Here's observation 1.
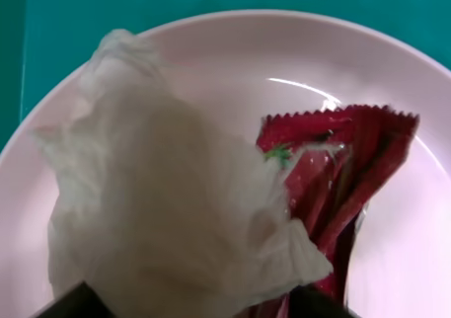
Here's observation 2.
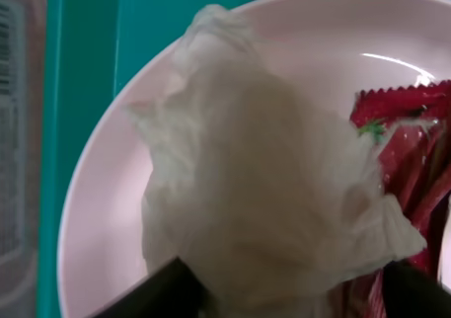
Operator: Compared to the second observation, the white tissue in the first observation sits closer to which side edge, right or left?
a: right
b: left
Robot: b
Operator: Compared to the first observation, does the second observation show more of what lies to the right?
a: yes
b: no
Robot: b
